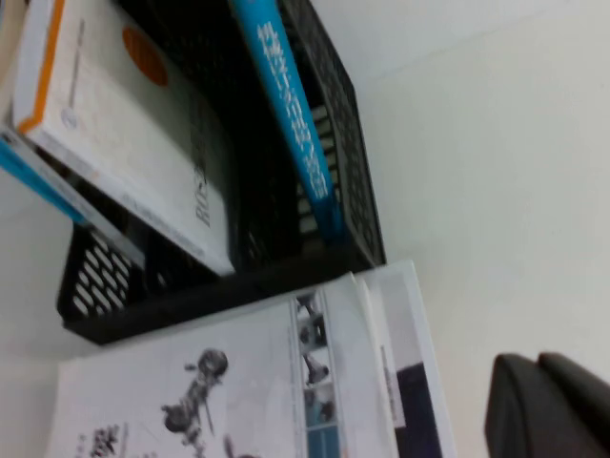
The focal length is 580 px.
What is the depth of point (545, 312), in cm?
40.7
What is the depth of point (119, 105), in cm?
38.2
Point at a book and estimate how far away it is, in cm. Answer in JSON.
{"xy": [100, 99], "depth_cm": 36.6}
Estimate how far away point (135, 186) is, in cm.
37.8
